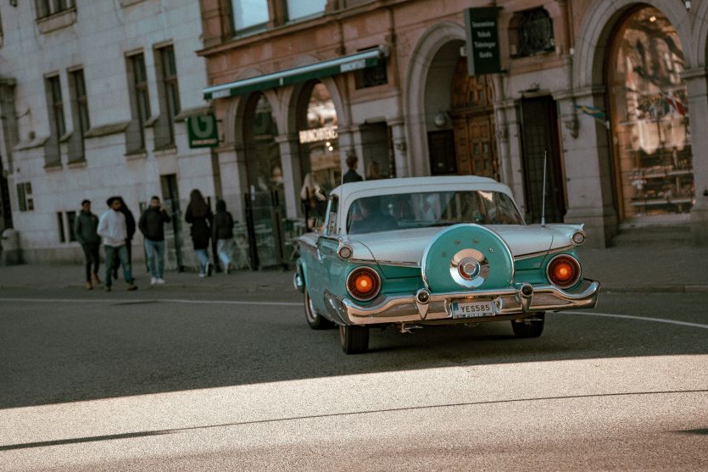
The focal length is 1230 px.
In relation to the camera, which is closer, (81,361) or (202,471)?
(202,471)

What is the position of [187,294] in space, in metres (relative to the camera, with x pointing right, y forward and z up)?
(-2.95, 21.96, -1.04)

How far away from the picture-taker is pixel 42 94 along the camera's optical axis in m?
39.8

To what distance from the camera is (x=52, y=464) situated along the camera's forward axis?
7.48 metres

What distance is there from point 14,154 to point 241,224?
17792 mm

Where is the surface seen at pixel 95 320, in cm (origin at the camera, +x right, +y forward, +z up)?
(-360, 1719, -118)

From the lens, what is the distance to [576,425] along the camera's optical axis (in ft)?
23.5

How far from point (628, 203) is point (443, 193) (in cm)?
1069

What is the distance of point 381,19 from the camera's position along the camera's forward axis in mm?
25736

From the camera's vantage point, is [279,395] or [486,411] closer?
[486,411]

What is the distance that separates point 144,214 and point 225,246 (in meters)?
1.91

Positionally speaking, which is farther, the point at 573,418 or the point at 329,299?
the point at 329,299

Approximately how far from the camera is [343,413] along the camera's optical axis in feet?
26.9

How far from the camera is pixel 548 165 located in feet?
75.0

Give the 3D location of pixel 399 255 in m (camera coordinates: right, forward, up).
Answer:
(0.37, 10.04, -0.16)

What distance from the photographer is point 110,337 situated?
1464 centimetres

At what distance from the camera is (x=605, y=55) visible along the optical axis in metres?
21.2

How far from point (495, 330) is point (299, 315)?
3748mm

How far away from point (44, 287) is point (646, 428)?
24.5m

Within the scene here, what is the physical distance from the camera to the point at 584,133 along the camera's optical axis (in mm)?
21492

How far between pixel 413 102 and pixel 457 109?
969 mm

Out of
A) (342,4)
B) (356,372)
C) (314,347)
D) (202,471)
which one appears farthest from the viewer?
(342,4)

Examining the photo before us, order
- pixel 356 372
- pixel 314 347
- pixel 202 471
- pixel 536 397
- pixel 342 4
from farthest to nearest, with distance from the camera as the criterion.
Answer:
pixel 342 4
pixel 314 347
pixel 356 372
pixel 536 397
pixel 202 471
